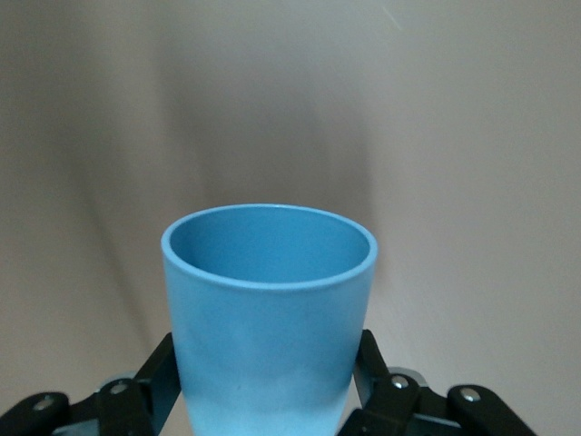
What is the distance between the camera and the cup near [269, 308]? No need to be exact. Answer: Looks like 9 cm.
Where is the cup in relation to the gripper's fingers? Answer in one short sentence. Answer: The cup is between the two black gripper fingers.
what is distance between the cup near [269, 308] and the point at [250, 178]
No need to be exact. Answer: The distance is about 14 cm.
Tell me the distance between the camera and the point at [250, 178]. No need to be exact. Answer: Roughly 22 cm from the viewpoint.
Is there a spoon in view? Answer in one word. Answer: No
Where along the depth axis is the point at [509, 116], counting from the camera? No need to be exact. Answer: About 20 cm.
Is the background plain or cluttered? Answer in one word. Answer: Plain
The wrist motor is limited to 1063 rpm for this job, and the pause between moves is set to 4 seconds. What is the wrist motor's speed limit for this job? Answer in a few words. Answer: 1063 rpm
